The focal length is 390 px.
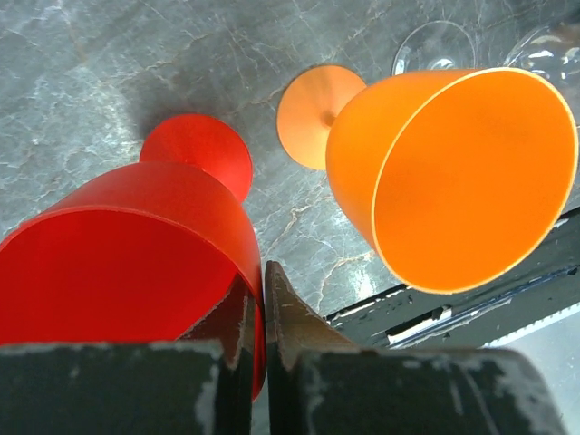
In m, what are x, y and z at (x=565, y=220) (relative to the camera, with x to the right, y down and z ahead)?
(0.266, 0.003, 0.389)

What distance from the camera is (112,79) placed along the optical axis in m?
0.243

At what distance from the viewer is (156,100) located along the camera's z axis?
254 mm

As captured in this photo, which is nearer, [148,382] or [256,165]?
[148,382]

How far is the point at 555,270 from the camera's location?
41.2 centimetres

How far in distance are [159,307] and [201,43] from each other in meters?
0.175

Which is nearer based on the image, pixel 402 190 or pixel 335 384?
pixel 335 384

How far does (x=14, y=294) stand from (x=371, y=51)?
0.850 ft

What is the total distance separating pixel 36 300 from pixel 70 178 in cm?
16.2

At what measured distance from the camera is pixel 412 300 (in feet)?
1.244

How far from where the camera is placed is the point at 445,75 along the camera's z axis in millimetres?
133

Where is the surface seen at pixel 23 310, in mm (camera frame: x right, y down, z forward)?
(-83, 29, 116)

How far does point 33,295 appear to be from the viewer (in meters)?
0.121

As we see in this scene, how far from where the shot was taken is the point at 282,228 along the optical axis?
12.40 inches

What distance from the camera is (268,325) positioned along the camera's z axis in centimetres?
8.6

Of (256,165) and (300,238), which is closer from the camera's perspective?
(256,165)

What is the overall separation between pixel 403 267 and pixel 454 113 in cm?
7.8

